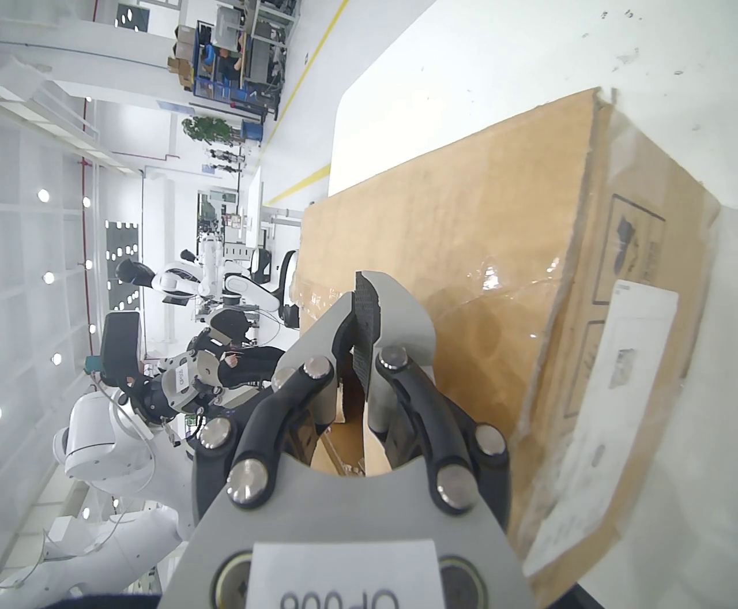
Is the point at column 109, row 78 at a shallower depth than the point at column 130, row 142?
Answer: yes
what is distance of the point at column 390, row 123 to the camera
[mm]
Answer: 461 millimeters
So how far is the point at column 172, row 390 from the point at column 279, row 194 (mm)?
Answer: 4316 millimeters
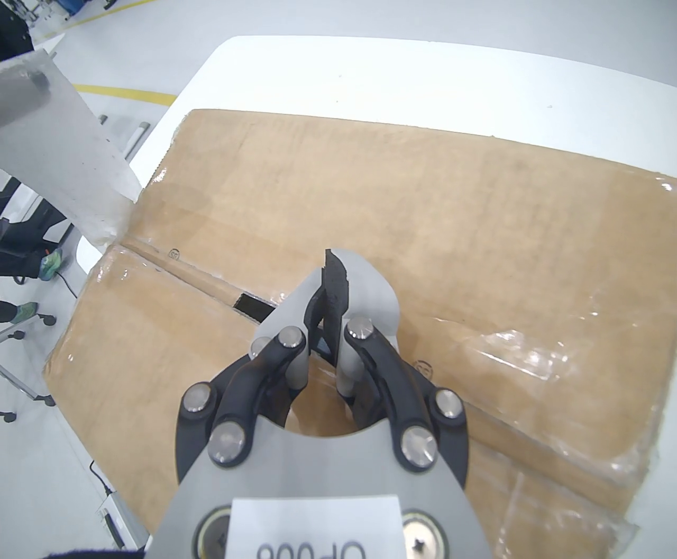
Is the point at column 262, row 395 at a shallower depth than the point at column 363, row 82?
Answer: yes
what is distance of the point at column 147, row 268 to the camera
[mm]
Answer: 170 millimeters
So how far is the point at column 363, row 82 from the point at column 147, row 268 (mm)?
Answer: 387 millimeters
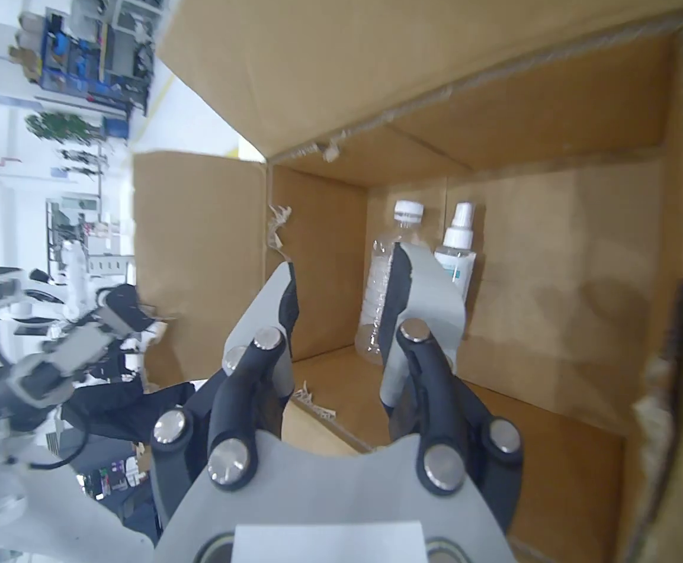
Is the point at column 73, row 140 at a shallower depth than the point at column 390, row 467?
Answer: no
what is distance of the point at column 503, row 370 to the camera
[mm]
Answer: 272 millimeters
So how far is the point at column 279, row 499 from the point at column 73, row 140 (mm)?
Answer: 6372 millimeters
